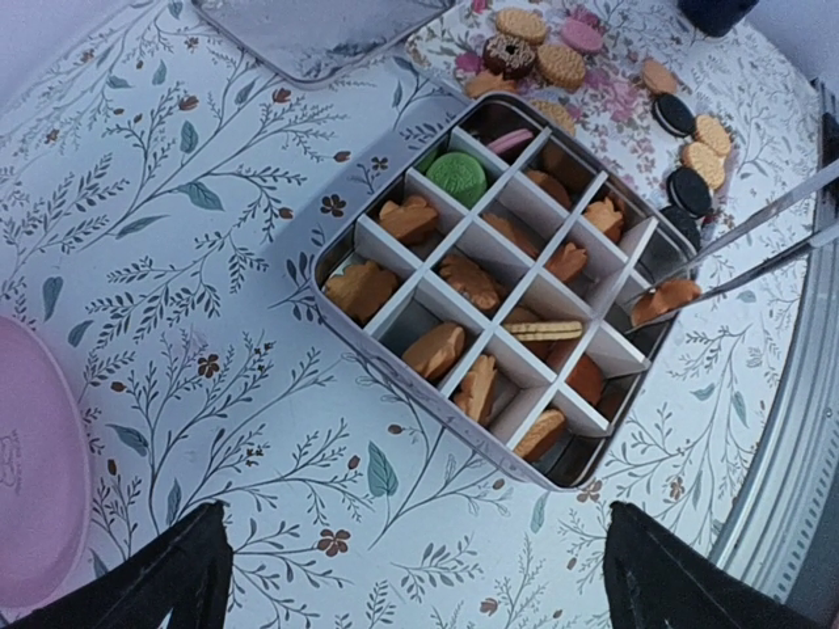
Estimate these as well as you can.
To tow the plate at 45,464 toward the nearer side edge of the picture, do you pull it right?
no
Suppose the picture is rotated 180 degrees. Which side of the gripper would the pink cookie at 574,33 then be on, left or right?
left
